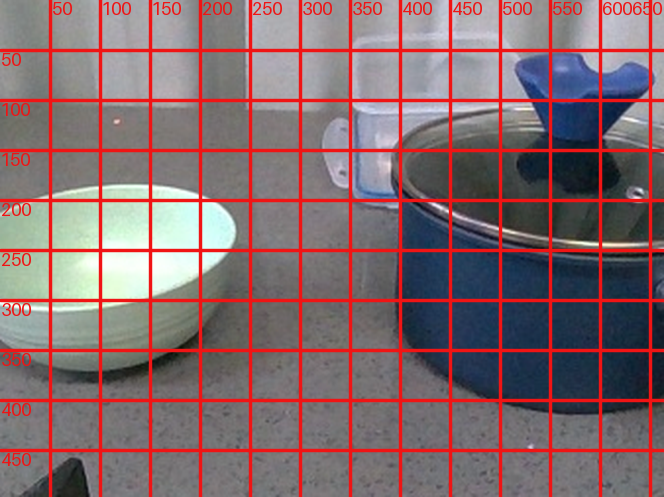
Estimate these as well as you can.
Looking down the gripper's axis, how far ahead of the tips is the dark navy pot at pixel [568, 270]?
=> About 20.1 cm
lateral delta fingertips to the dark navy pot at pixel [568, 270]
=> 8.6 cm to the right
